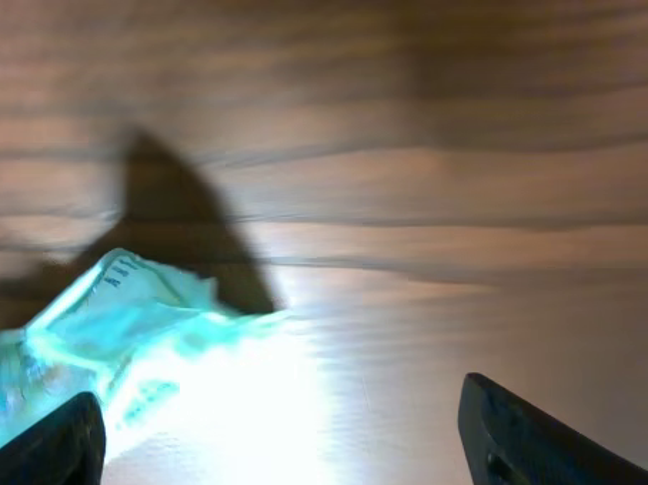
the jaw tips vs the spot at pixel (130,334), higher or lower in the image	lower
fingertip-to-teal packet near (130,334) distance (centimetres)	5.9
